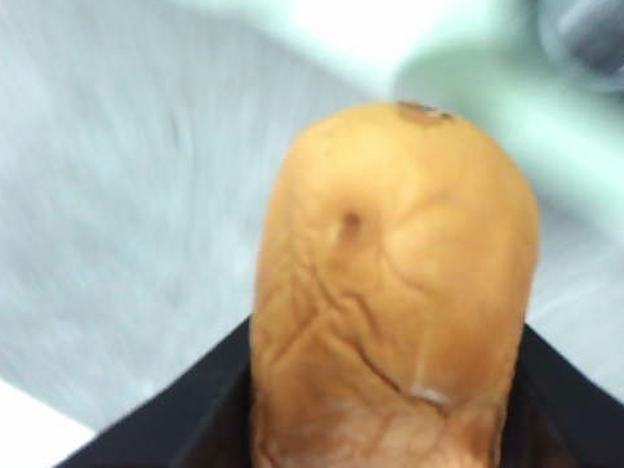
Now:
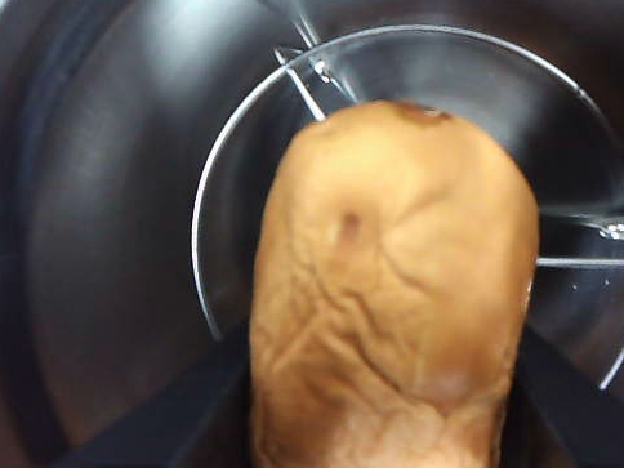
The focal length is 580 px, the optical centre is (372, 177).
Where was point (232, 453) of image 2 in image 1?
on the gripper
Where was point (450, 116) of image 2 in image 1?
moved
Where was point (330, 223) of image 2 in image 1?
moved
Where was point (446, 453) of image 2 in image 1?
moved
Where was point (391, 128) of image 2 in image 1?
moved
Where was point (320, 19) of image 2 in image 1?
out of view
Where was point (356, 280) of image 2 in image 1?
moved
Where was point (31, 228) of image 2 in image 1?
out of view
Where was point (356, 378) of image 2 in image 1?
moved
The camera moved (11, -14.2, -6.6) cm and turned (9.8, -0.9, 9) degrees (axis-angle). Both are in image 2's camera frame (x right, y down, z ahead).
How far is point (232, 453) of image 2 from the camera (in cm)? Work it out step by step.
In image 1: it moves with the camera, so can't triangulate
Estimated depth ≈ 8.2 cm
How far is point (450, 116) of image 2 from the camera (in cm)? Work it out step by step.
In image 1: it moved, so can't triangulate
Estimated depth ≈ 9.4 cm
